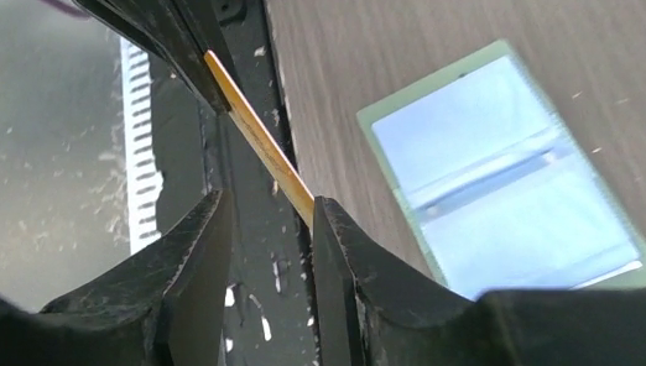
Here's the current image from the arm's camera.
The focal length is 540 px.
**Question:** What distance separates the surface at x=17, y=63 from the camera in cm? Digits only.
**Answer:** 46.8

**Question:** Which is nearer to us in this shot, the surface at x=426, y=85 or the surface at x=79, y=220?
**Answer:** surface at x=426, y=85

**Question:** Depth-wise, which is further back, the surface at x=189, y=195 or the surface at x=566, y=285?
**Answer:** surface at x=189, y=195

**Question:** Compute the depth of the surface at x=644, y=236 in camera coordinates. Answer in cm. Digits only.
**Answer:** 29.4

**Question:** How far does the camera sit from the surface at x=348, y=20 in cm? Digits only.
**Answer:** 37.8

